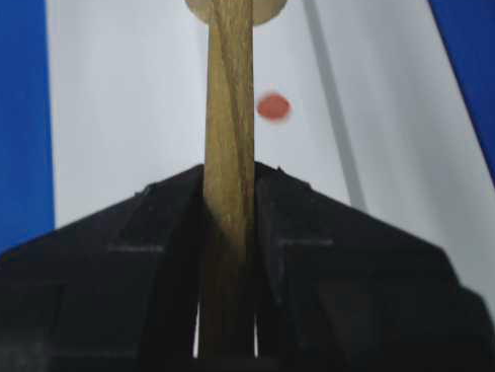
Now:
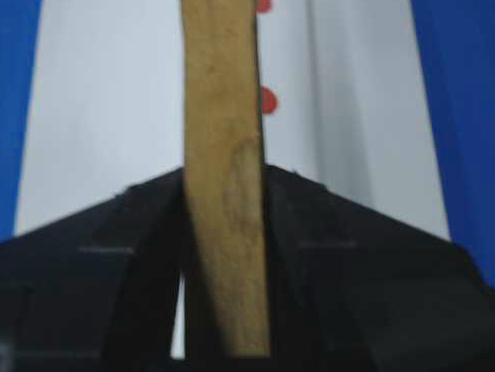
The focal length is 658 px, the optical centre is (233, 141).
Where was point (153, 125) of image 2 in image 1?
[175, 154]
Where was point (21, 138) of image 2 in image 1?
[52, 192]
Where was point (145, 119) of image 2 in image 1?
[166, 149]
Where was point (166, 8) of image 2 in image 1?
[170, 37]
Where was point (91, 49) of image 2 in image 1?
[104, 93]
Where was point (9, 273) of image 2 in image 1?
on the gripper
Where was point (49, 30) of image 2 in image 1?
[62, 85]
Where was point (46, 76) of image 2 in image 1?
[65, 129]
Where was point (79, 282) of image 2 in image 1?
on the gripper
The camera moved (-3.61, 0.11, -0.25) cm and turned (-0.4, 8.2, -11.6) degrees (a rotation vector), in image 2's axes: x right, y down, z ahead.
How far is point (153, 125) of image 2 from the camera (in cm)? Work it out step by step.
Same point in image 1: (175, 154)
Lens distortion: small
Corrected for the turn = (175, 154) rotated by (0.4, -8.2, 11.6) degrees = (78, 128)
Shift in x = 78 - 153 = -75 px
Pixels from centre = 78 - 233 = -155 px
Depth = (focal length * move right - pixels from centre * move ahead) / shift = (658 * (-3.61) - (-155) * (-0.25)) / (-75) = (-2375.38 - 38.75) / (-75) = -2414.13 / (-75) = 32.2 cm
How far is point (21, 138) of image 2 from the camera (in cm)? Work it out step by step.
Same point in image 1: (52, 192)
Lens distortion: small
Corrected for the turn = (52, 192) rotated by (0.4, -8.2, 11.6) degrees = (-60, 141)
Shift in x = -60 - 21 = -81 px
Pixels from centre = -60 - 233 = -293 px
Depth = (focal length * move right - pixels from centre * move ahead) / shift = (658 * (-3.61) - (-293) * (-0.25)) / (-81) = (-2375.38 - 73.25) / (-81) = -2448.63 / (-81) = 30.2 cm
